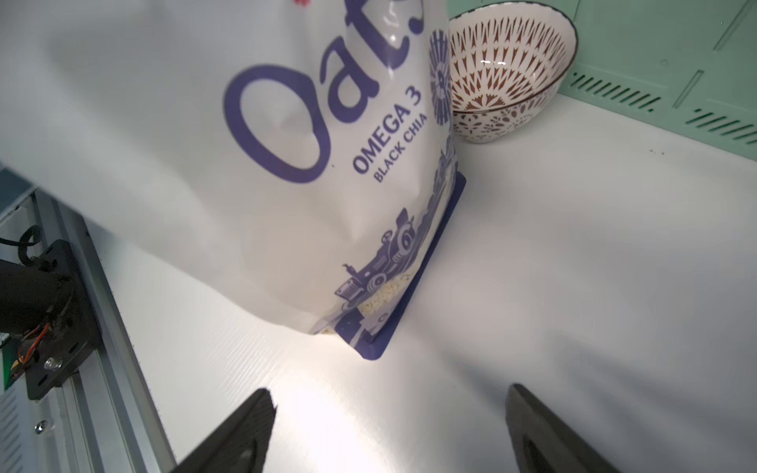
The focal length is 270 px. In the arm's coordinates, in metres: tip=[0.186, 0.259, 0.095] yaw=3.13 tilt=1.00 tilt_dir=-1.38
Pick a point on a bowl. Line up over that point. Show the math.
Bowl: pixel (513, 41)
Going straight down, the gripper lands at: (423, 400)
Gap right in the picture ≈ 0.099 m
Gap up in the picture ≈ 0.248 m
Picture right, in the arm's axes = (cos(yaw), sin(yaw)) = (cos(3.13), sin(3.13)) = (-1.000, 0.012)
Picture up, in the arm's axes = (-sin(yaw), cos(yaw)) = (-0.012, -1.000)
Move = gap right * picture right + gap up * picture up = 0.099 * (-1.000, 0.012) + 0.248 * (-0.012, -1.000) = (-0.102, -0.247) m
Goal = tip + move = (0.186, 0.259) + (-0.102, -0.247) = (0.084, 0.012) m
Length of the move = sqrt((-0.102)^2 + (-0.247)^2) = 0.267 m
Lined up to begin with (within 0.02 m)? 0.267 >= 0.02, so no
